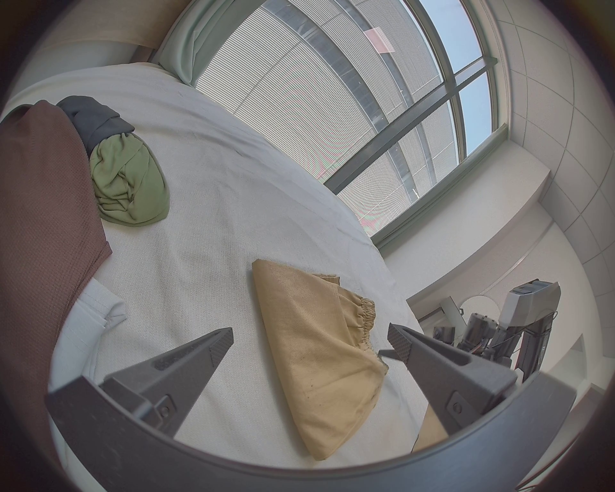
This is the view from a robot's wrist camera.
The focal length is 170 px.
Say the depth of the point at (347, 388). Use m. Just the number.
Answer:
0.158
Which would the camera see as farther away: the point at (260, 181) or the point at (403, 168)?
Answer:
point at (403, 168)
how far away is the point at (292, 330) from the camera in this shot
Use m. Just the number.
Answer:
0.172
